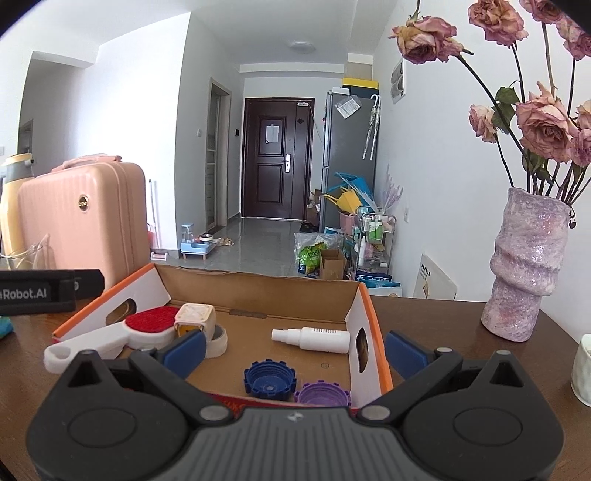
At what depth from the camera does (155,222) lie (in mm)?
2603

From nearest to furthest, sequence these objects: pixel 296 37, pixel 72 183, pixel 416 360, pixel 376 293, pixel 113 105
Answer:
pixel 416 360
pixel 72 183
pixel 376 293
pixel 113 105
pixel 296 37

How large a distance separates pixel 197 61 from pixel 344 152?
1.942 m

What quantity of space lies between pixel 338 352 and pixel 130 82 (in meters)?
3.222

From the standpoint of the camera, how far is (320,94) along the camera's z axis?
380.6 centimetres

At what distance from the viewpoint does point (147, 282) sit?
372 mm

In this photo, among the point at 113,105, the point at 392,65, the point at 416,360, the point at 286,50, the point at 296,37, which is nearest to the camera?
the point at 416,360

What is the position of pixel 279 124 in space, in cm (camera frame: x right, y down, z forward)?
(-28.0, -234.2, 408.7)

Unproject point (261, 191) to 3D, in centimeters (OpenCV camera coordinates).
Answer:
(-59.0, -128.6, 452.8)

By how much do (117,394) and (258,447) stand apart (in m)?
0.039

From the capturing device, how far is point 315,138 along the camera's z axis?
4128mm

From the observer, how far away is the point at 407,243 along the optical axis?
1.600 meters

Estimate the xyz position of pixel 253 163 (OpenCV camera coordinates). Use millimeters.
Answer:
(-714, -1738, 4361)

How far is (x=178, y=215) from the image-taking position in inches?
104.31

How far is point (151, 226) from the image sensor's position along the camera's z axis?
2.619 meters

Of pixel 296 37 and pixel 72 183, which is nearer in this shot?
pixel 72 183

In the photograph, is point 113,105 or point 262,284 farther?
point 113,105

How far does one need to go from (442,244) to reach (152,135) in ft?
8.773

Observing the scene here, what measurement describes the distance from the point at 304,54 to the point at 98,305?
4253mm

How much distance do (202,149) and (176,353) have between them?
11.062ft

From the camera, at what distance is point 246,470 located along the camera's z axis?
3.9 centimetres

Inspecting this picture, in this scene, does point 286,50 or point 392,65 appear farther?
point 286,50

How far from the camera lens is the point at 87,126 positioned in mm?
2196
